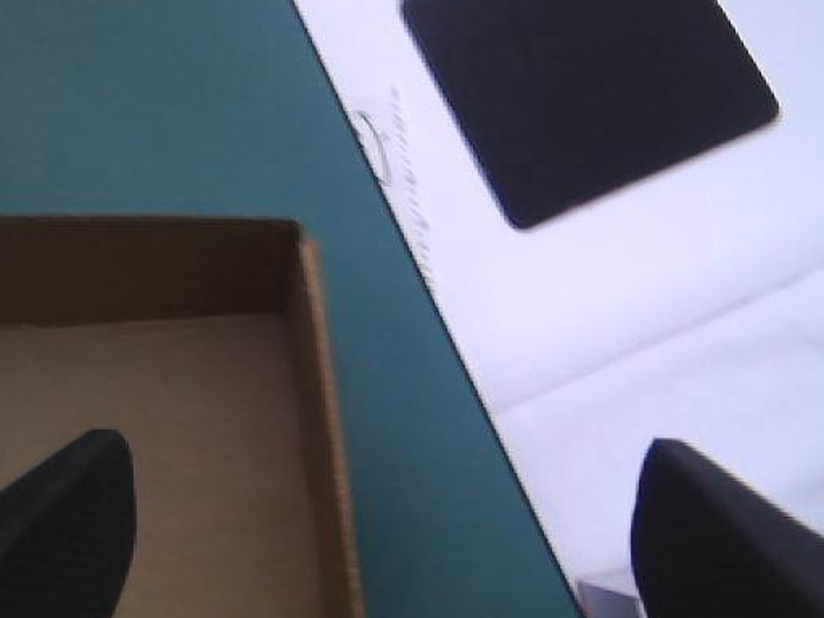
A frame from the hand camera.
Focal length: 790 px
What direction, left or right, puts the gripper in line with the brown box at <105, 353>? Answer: left
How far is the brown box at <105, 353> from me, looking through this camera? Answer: about 34.1 centimetres
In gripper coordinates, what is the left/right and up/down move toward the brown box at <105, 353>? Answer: left by 11.8 centimetres and down by 7.6 centimetres
